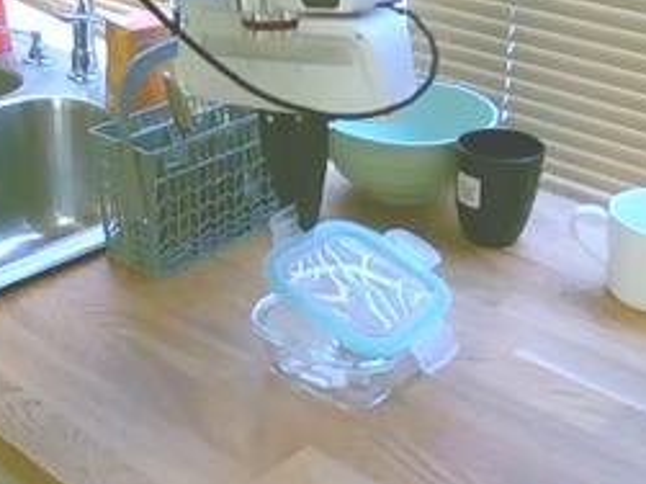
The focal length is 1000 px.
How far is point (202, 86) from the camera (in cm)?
79.0
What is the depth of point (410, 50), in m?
0.692
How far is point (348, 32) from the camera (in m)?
0.672
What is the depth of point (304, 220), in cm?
78.6
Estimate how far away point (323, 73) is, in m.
0.707
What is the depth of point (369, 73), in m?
0.678
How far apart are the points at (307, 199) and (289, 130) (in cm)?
5.6
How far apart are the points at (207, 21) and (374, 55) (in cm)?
15.8
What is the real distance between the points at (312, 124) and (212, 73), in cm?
9.6
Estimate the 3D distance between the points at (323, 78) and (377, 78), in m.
0.050
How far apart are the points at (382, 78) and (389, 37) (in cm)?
2.8
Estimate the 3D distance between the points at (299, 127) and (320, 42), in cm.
7.3
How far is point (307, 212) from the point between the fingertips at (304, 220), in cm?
1.8
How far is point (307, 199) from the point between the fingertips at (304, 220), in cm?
2.8
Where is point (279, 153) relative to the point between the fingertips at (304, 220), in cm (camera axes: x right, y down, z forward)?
-2.0, -5.0, -2.6
